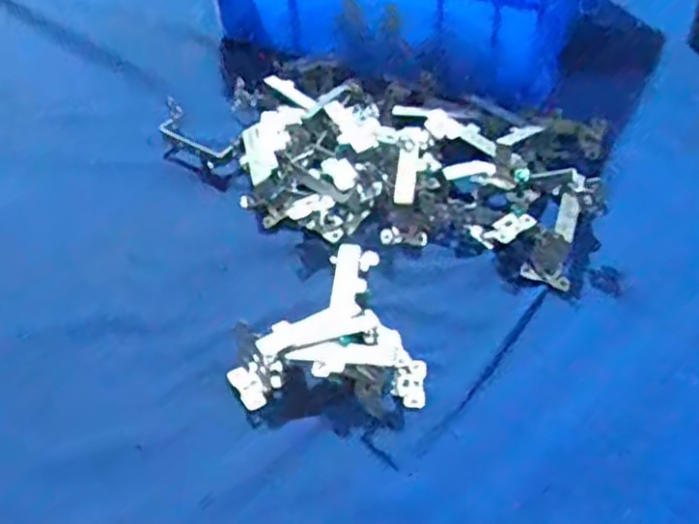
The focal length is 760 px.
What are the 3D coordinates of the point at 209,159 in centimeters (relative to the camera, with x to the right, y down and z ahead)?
(-11.9, -8.7, 63.6)

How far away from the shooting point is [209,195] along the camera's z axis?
624mm

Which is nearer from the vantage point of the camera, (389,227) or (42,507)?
(42,507)

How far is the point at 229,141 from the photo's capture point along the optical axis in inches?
25.53

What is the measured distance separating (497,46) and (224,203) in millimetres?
264

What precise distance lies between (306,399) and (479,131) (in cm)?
25.6

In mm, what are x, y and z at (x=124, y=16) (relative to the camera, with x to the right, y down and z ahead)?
(-250, -272, 818)

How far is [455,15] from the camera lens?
633 mm

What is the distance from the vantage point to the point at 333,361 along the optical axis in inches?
18.65

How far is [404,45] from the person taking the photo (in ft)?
2.164

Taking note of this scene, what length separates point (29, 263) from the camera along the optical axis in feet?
1.977

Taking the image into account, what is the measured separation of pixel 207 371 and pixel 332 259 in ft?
0.376

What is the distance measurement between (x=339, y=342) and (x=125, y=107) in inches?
14.57

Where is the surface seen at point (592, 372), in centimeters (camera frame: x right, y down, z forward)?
(16.8, 7.6, 54.4)

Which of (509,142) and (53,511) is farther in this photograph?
(509,142)

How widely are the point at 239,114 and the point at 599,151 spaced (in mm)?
306

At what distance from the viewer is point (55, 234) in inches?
24.72

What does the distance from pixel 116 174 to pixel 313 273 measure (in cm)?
23.2

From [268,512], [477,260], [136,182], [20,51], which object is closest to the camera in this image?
[268,512]

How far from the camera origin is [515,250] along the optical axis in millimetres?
554

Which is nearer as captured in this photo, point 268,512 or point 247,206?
point 268,512

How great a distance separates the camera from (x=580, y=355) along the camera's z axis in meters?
0.541

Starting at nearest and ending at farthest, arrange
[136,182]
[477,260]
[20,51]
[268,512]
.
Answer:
[268,512] < [477,260] < [136,182] < [20,51]
